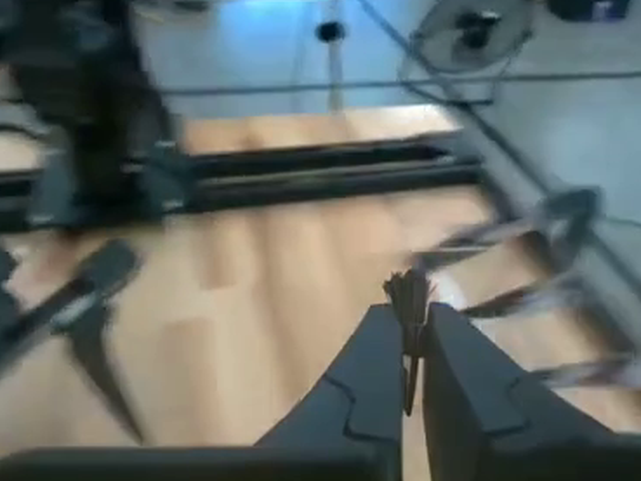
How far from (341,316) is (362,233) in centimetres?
10.6

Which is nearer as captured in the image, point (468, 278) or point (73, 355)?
point (73, 355)

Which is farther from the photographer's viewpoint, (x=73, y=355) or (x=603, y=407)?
(x=603, y=407)

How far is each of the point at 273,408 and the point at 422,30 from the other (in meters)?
2.591

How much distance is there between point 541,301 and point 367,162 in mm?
230

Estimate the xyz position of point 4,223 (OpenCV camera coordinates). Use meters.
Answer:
(-0.266, -0.015, 0.489)

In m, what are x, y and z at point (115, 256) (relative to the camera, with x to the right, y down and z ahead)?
(-0.109, 0.008, 0.308)

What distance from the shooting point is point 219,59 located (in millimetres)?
2742

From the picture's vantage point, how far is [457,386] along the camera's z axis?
7.1 centimetres

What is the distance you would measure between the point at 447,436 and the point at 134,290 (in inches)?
15.95

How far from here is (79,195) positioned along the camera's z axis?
0.500 meters

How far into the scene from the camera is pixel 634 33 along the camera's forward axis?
3.615 metres

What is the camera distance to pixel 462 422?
69mm

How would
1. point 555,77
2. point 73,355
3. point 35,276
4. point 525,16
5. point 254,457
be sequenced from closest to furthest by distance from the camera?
point 254,457
point 73,355
point 35,276
point 525,16
point 555,77

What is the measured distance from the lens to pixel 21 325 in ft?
0.891

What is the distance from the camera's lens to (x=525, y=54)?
3.189 meters

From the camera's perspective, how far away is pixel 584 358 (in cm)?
41.6
